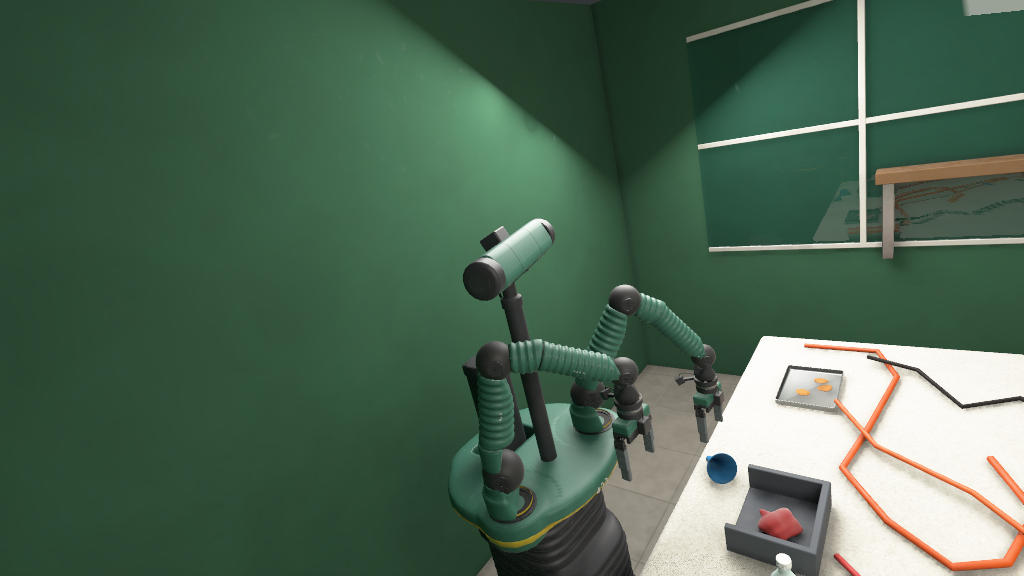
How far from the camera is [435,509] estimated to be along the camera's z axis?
2212 mm

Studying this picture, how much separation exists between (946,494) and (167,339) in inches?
88.22

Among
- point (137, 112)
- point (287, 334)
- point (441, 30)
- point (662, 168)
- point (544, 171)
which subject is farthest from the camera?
point (662, 168)

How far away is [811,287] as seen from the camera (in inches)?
119.04

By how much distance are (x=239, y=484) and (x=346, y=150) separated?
1181 mm

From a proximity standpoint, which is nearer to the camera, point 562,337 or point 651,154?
point 562,337

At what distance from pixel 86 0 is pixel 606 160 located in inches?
107.19

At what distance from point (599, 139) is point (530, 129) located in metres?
0.77

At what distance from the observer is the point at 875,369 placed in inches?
79.08

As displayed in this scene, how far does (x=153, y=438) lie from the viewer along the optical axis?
1383 millimetres

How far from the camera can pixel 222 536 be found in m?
1.53

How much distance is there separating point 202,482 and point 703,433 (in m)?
1.52

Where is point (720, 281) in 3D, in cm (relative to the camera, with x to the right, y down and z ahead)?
(140.1, -4.4, 334.5)

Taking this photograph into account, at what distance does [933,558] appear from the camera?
49.01 inches

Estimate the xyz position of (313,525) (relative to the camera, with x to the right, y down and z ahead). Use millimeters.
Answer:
(-701, 839, 1760)

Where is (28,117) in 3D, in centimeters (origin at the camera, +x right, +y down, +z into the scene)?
(-114.3, -40.3, 117.7)

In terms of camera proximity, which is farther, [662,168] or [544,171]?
[662,168]

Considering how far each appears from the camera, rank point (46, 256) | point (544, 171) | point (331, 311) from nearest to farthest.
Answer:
point (46, 256), point (331, 311), point (544, 171)

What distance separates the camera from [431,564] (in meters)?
2.20

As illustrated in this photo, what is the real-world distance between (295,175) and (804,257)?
2.81m

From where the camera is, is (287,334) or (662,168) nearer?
(287,334)

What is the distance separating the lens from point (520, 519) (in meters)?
1.25

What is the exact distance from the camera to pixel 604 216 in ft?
11.03
